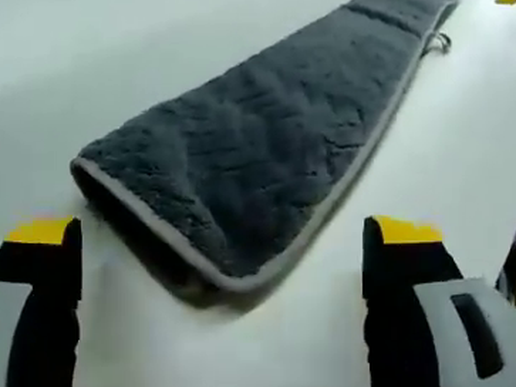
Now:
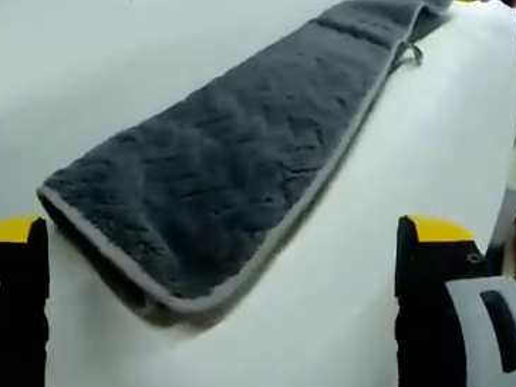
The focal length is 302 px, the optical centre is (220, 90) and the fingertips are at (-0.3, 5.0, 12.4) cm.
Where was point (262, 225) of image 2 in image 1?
[308, 200]
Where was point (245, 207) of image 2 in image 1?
[291, 180]
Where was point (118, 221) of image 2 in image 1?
[164, 192]
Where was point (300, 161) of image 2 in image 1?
[343, 137]
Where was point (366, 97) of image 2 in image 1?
[400, 80]
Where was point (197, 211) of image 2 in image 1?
[242, 185]
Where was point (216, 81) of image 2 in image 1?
[253, 59]
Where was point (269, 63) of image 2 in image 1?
[304, 43]
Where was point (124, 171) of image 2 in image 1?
[166, 142]
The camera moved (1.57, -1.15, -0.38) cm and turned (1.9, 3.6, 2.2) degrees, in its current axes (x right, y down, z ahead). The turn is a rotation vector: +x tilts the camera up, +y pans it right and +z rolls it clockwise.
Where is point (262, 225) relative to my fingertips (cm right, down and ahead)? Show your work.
In image 1: (308, 200)
Lens distortion: too large to triangulate
Depth by eye ~ 13.8 cm
Right of the camera ~ 2.0 cm
Down from the camera ~ 6.7 cm
Offset = (right, down, depth) - fingertips = (2.0, 6.7, 13.8) - (-0.3, 5.0, 12.4) = (2.3, 1.7, 1.4) cm
Would closing now pinch that exact spot? maybe
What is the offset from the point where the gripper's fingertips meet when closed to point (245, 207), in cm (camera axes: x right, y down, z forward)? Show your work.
In image 1: (291, 180)
Lens distortion: too large to triangulate
Depth by eye ~ 14.8 cm
Right of the camera ~ 1.3 cm
Down from the camera ~ 6.0 cm
Offset = (right, down, depth) - fingertips = (1.3, 6.0, 14.8) - (-0.3, 5.0, 12.4) = (1.6, 1.0, 2.4) cm
Would closing now pinch that exact spot? no
